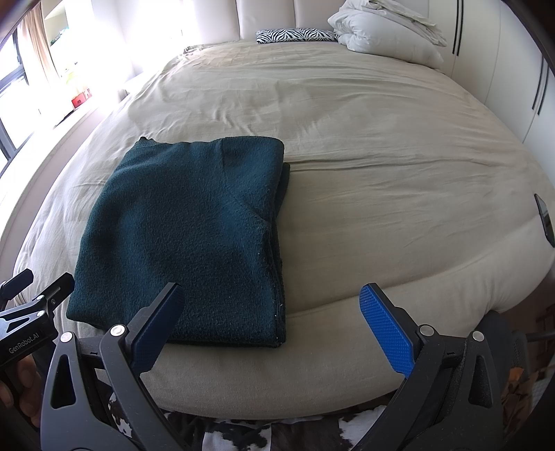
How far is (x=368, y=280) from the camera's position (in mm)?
185

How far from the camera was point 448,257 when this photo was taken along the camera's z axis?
7.31 inches

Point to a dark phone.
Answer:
(545, 219)

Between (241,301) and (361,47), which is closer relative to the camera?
(241,301)

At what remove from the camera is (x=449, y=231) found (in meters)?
0.204

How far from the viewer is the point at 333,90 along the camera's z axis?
0.442 meters

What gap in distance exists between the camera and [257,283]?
0.161 meters

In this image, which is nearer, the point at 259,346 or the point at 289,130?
the point at 259,346

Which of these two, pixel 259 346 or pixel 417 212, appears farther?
pixel 417 212

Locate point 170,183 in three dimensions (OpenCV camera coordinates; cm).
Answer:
(-11.5, -4.3, 22.3)

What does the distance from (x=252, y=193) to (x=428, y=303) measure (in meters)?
0.209

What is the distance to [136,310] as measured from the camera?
145 mm

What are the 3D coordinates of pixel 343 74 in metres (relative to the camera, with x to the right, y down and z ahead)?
(0.222, -0.462, 0.535)

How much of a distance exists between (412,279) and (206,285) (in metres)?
0.195

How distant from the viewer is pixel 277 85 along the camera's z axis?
47.0 cm

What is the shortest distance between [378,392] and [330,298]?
4.01 inches

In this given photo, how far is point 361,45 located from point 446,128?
31.36 inches

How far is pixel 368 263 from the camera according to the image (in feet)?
0.642
